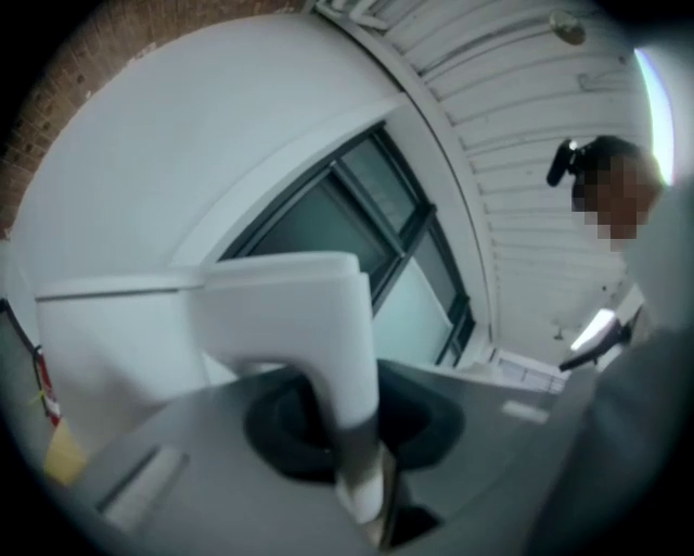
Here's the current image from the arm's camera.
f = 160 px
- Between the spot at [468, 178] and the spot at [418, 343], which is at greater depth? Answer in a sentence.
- As for the spot at [468, 178] and the spot at [418, 343], the farther away is the spot at [418, 343].
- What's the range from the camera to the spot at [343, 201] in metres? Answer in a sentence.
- From where the picture was taken, the spot at [343, 201] is about 1.07 m away.
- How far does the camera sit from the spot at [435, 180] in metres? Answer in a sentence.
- The spot at [435, 180] appears at a camera distance of 1.28 m.
